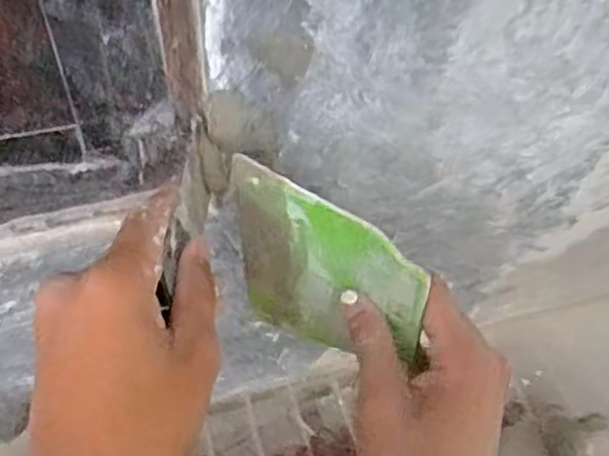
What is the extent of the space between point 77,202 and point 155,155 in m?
0.05

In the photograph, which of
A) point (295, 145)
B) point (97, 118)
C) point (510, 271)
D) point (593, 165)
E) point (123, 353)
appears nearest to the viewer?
point (123, 353)

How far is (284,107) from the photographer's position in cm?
34.5

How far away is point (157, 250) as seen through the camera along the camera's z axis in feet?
0.85

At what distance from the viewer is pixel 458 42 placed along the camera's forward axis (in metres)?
0.36

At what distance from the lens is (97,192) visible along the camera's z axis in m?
0.37

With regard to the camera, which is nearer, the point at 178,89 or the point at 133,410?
the point at 133,410

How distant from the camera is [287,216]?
319 millimetres

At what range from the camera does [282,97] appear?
0.34 meters

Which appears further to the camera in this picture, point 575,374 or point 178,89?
point 575,374

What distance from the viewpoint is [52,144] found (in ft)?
1.09

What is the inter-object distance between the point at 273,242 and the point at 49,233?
0.13 metres

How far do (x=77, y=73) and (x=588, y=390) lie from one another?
1.728ft

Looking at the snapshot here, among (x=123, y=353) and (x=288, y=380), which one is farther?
(x=288, y=380)

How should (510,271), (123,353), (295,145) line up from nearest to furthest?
(123,353)
(295,145)
(510,271)

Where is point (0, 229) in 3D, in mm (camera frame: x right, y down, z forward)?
(-168, 1, 362)

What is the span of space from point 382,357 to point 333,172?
0.13 metres

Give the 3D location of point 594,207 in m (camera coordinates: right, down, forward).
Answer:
(0.237, -0.017, 0.545)

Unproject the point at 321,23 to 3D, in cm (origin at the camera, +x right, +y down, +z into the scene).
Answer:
(0.8, -9.8, 31.6)

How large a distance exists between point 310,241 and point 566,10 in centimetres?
19.8

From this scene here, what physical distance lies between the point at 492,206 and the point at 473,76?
0.441ft

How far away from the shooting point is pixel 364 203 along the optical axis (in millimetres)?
429

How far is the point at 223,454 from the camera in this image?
1.804 ft
